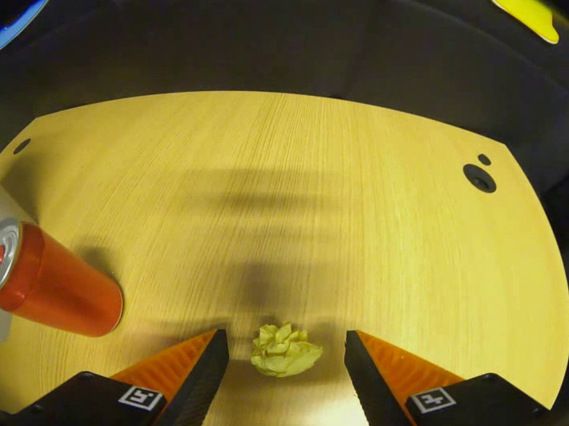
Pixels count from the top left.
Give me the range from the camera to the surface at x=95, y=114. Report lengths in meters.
Its depth is about 0.337 m.

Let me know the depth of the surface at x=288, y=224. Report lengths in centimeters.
It's about 21.7 cm away.

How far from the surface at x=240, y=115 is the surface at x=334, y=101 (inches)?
5.7 in

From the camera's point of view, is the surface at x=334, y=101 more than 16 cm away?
yes

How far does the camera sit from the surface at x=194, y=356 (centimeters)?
Estimated at 10.5 cm.

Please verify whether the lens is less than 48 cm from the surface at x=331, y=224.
yes

